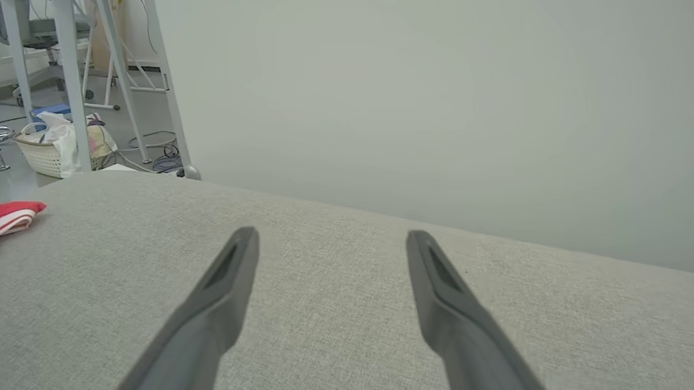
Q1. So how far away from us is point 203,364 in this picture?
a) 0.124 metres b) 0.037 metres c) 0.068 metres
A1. c)

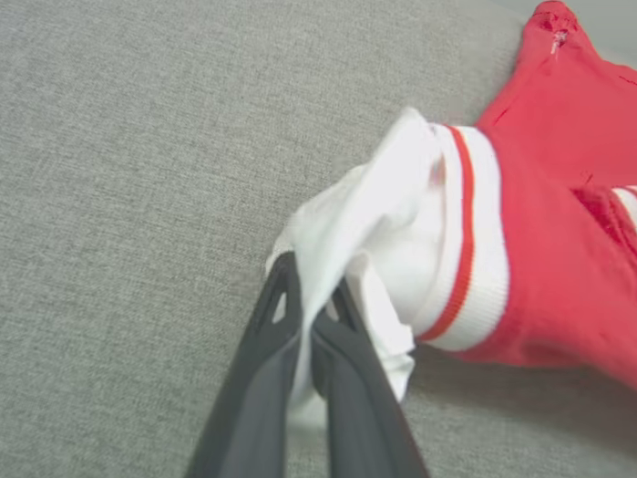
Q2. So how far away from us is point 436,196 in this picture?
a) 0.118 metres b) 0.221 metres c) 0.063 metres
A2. a)

